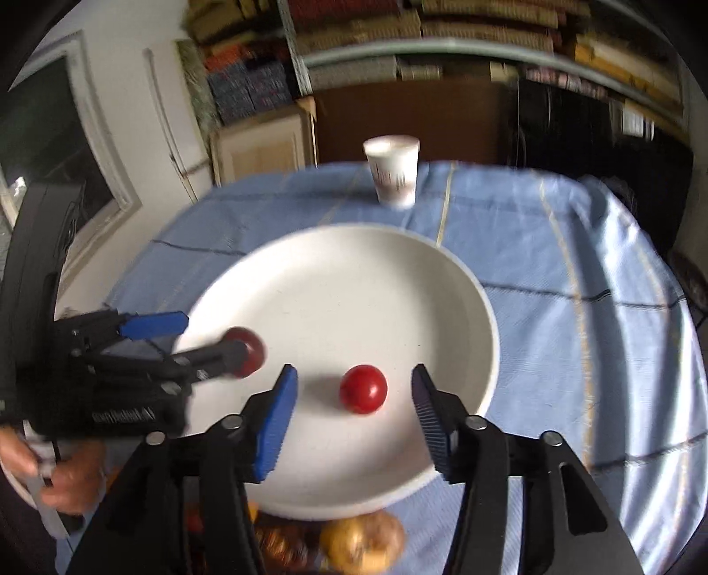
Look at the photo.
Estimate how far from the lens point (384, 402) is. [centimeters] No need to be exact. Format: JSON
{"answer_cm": 18}
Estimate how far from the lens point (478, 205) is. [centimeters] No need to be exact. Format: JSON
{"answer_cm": 33}
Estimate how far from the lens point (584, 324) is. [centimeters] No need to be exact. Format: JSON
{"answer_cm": 19}
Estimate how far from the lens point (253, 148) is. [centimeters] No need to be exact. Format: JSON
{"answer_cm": 115}
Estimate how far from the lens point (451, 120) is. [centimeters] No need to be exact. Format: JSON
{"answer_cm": 87}
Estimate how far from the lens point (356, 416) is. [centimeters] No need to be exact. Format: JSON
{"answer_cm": 17}
